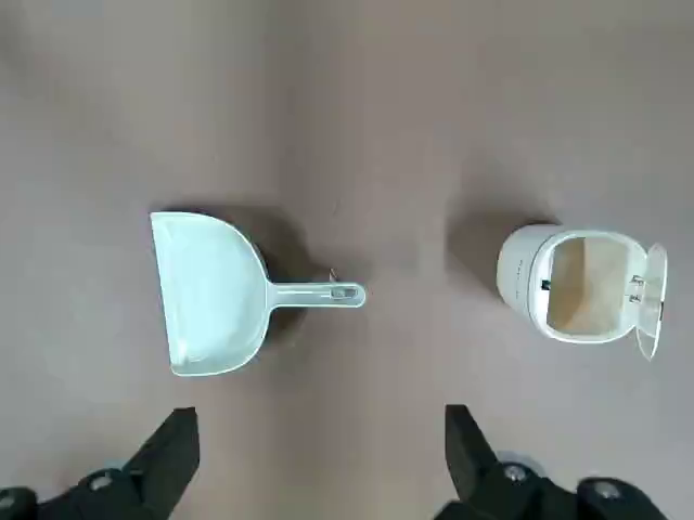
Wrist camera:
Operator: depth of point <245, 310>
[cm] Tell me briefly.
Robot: About 59.8 cm.
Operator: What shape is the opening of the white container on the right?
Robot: Square with rounded corners
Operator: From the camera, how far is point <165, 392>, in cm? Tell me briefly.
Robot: Looks like 62.2 cm.
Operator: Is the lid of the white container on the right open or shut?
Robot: Open
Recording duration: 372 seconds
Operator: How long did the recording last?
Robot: The recording lasted 372 seconds.
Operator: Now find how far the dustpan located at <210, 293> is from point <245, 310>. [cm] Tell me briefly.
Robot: About 5.5 cm apart.
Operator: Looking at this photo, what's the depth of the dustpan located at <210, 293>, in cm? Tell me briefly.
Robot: Looks like 59.6 cm.
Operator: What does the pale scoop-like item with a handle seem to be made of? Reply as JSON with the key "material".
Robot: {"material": "plastic"}
